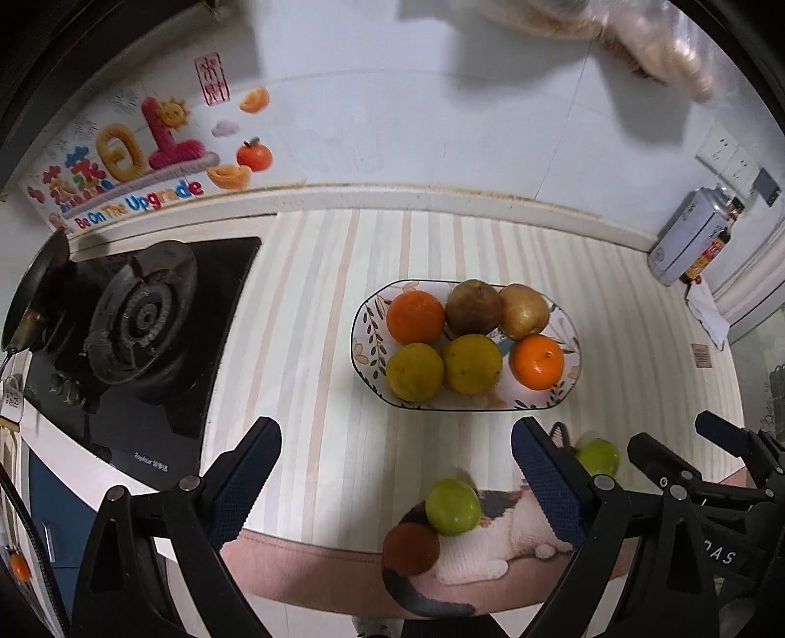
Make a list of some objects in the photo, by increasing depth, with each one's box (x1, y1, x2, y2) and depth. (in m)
1. brown round fruit: [382, 522, 440, 577], 0.218 m
2. green apple: [425, 478, 482, 536], 0.233 m
3. green apple: [576, 438, 620, 478], 0.250 m
4. yellow-green citrus fruit: [387, 343, 445, 402], 0.278 m
5. yellow-green citrus fruit: [442, 334, 502, 396], 0.278 m
6. orange fruit: [509, 334, 564, 391], 0.290 m
7. brown round fruit: [499, 283, 550, 341], 0.303 m
8. brown round fruit: [445, 279, 502, 336], 0.307 m
9. orange fruit: [386, 290, 445, 346], 0.308 m
10. patterned oval plate: [351, 280, 581, 411], 0.341 m

